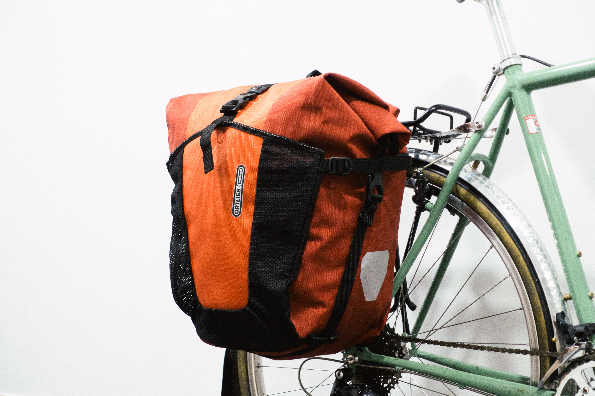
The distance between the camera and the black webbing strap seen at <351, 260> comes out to 75.8cm.
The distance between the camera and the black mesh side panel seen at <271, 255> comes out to 74.5cm.
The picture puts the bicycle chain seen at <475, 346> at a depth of 81.4cm.
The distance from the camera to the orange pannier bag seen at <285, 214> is 73.7cm.
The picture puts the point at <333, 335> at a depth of 75.5cm.
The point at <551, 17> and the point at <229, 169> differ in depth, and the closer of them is the point at <229, 169>.
